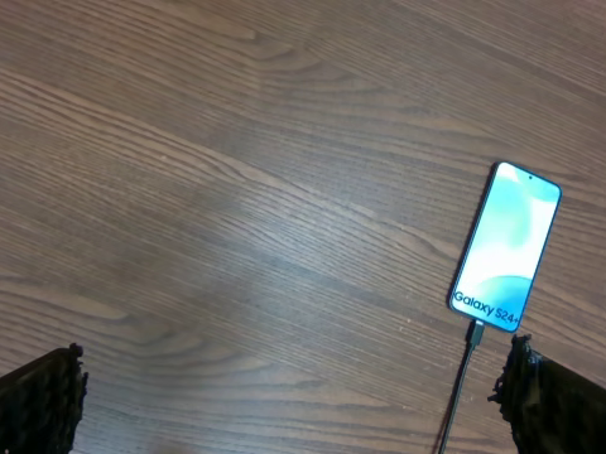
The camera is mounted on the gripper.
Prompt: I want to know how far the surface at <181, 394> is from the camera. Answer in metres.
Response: Roughly 0.350 metres from the viewpoint.

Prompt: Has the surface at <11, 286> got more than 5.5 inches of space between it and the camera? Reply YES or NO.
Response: YES

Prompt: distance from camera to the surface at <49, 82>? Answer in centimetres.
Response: About 34.7 centimetres from the camera.

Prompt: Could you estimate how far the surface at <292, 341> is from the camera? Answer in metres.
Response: 0.372 metres from the camera.

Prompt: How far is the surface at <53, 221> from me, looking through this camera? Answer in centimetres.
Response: I'd say 34.0 centimetres.

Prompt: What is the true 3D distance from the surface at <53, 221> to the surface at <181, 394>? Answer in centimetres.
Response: Around 18.6 centimetres, point to point.

